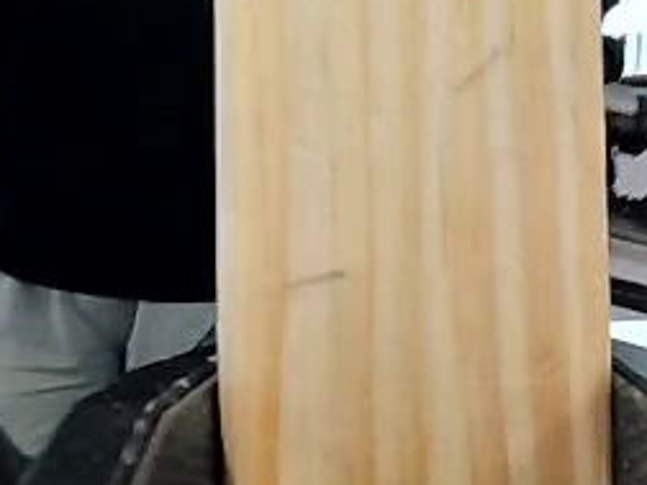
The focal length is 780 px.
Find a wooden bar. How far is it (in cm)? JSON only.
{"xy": [412, 52], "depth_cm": 8.3}
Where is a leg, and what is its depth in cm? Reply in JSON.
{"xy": [44, 347], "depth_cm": 95.6}
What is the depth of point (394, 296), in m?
0.083
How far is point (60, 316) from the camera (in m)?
0.948
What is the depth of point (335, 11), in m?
0.084
